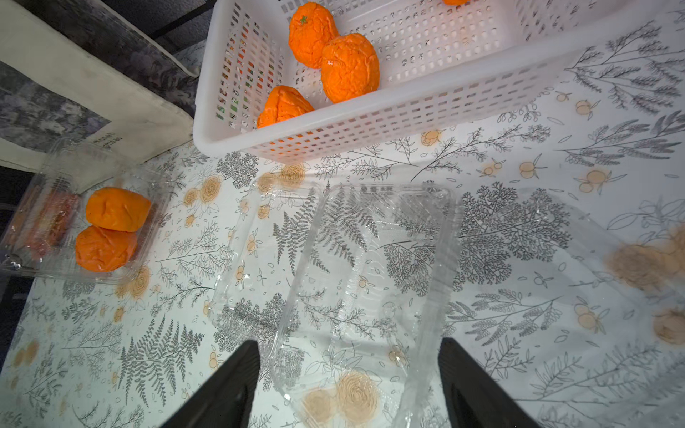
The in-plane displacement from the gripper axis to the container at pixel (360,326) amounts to 0.5 in to the right and 4.2 in down.
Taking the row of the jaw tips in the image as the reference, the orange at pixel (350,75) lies above it.
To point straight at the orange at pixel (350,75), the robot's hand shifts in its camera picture up.
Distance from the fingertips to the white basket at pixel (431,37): 13.0 in.
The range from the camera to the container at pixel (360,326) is 9.2 in.
